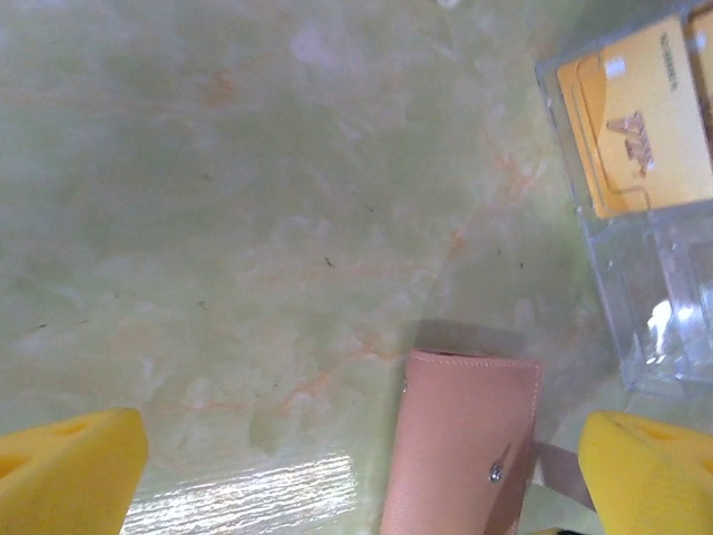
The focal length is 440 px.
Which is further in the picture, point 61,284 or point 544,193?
point 544,193

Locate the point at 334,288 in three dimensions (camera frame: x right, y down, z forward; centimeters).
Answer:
(-0.9, 0.9, 18.6)

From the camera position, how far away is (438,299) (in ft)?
0.681

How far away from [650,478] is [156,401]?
149 mm

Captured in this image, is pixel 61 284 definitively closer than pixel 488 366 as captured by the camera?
Yes

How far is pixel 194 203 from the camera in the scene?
16.2 centimetres

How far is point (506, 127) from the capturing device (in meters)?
0.223

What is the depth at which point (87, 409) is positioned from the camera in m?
0.148

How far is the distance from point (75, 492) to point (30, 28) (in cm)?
14.5

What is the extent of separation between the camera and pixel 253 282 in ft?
0.562

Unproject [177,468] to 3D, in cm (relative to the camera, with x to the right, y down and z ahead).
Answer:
(-6.6, 7.4, 16.1)

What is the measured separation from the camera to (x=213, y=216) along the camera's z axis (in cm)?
16.5

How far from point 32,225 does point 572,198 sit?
0.249 m

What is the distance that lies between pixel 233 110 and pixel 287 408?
0.119m

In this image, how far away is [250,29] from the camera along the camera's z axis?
0.169 metres

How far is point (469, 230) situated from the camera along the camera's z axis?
214 millimetres

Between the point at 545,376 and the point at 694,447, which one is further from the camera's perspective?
the point at 545,376
